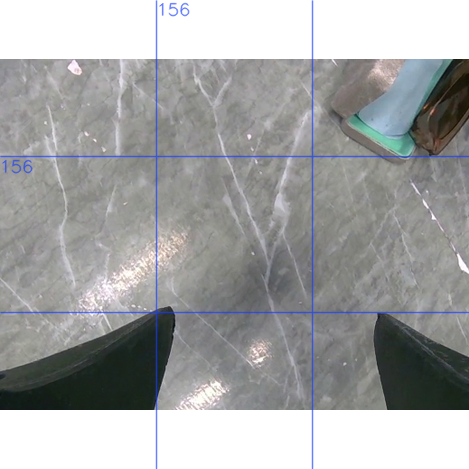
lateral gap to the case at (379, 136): right: 3.2 inches
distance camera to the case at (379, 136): 12.0 inches
